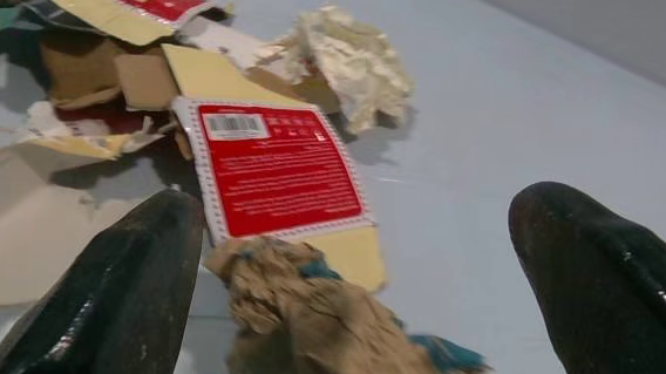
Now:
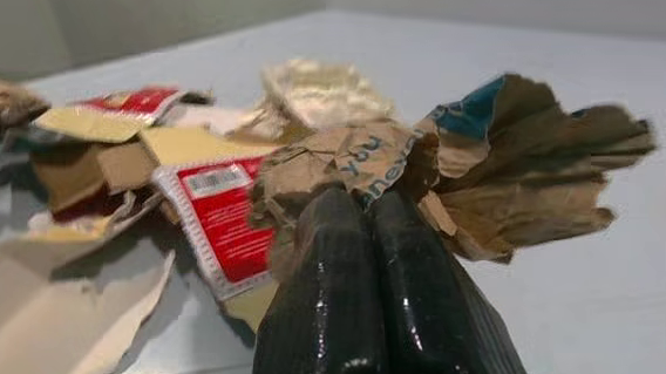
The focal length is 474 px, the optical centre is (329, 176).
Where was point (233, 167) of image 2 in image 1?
[255, 114]
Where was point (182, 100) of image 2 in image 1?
[205, 12]
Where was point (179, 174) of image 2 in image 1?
[200, 108]
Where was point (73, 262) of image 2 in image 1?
[73, 168]
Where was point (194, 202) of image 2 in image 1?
[210, 143]
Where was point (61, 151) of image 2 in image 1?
[71, 36]
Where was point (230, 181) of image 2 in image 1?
[249, 129]
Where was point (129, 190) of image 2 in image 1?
[147, 113]
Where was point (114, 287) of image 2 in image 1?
[112, 206]
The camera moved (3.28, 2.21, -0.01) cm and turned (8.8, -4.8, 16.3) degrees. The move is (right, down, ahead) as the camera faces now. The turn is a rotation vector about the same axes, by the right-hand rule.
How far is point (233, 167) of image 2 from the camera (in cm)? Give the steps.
Same point in image 1: (255, 114)
Lens distortion: small
With the camera's turn undone = (255, 114) rotated by (-8.8, 4.8, -16.3) degrees = (291, 204)
Disparity in x = 291 - 233 = 58 px
Pixels from centre = 291 - 329 = -38 px
Depth = (focal length · move right - pixels from centre · move ahead) / disparity = (474 · 3.28 - (-38) · (-0.01)) / 58 = (1554.72 - 0.38) / 58 = 1554.34 / 58 = 26.8 cm
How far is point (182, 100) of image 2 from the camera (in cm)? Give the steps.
Same point in image 1: (205, 12)
Lens distortion: small
With the camera's turn undone = (205, 12) rotated by (-8.8, 4.8, -16.3) degrees = (221, 125)
Disparity in x = 221 - 182 = 39 px
Pixels from centre = 221 - 329 = -108 px
Depth = (focal length · move right - pixels from centre · move ahead) / disparity = (474 · 3.28 - (-108) · (-0.01)) / 39 = (1554.72 - 1.08) / 39 = 1553.64 / 39 = 39.8 cm
